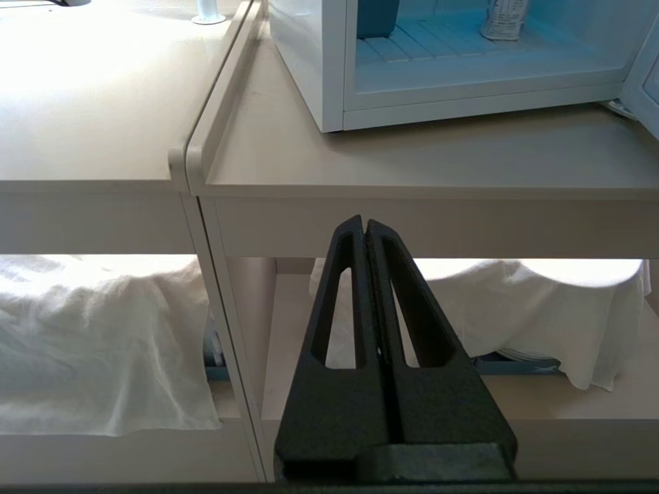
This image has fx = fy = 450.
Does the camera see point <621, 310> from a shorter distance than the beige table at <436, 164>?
no
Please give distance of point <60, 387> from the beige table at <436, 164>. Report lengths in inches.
about 28 inches
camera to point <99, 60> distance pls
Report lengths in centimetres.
about 63 centimetres
